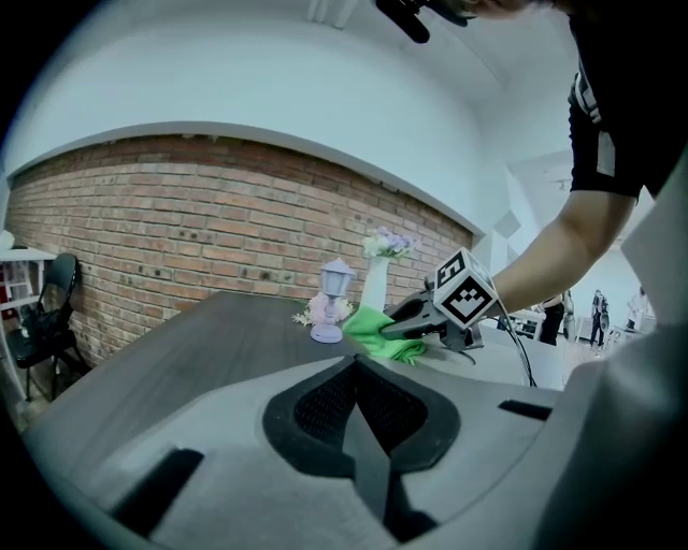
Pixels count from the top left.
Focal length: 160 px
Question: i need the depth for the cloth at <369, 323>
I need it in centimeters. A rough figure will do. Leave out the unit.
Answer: 29

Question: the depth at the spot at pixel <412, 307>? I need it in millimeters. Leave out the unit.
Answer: 294

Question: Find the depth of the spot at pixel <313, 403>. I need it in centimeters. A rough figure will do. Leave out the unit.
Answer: 6

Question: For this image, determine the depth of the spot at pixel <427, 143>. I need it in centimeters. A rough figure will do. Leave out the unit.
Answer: 79

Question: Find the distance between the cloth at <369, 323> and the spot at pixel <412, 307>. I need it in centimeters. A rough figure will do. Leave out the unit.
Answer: 9

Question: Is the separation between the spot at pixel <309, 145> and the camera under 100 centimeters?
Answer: Yes

